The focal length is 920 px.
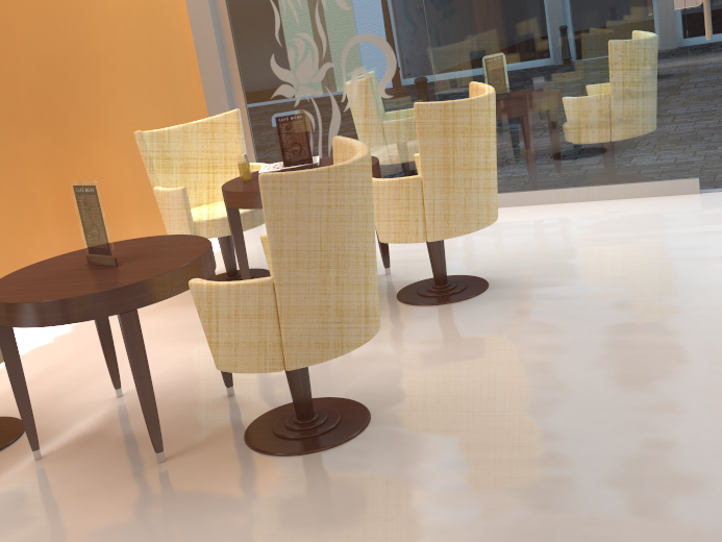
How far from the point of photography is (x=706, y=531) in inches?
96.5

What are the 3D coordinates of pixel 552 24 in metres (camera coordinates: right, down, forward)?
(1.23, -1.59, 5.98)

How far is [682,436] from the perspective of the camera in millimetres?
2951

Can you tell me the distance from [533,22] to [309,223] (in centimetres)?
368

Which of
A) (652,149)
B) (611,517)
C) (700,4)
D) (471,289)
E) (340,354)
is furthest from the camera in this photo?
(652,149)

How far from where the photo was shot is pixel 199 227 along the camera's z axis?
5342 mm

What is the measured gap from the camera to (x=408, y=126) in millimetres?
6579

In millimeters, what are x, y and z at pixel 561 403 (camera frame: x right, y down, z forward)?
(702, 467, 3308)

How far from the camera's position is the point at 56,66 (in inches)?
221

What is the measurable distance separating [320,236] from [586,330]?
4.99ft

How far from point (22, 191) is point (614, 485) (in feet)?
12.9

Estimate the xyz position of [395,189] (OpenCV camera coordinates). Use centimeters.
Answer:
(16, -39, 437)

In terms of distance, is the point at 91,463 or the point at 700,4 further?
the point at 700,4

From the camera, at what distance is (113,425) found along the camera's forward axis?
3755mm

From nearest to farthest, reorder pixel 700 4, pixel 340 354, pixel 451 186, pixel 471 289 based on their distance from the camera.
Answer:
pixel 340 354 → pixel 451 186 → pixel 471 289 → pixel 700 4

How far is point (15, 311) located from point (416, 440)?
4.82ft

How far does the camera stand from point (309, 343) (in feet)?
9.94

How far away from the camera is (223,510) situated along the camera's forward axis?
2936mm

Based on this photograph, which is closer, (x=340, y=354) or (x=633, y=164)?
(x=340, y=354)

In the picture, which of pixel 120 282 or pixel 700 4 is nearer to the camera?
pixel 120 282

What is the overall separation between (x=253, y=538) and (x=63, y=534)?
2.20 feet

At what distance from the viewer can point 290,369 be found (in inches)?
120

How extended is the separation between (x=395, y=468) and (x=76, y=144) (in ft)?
11.9
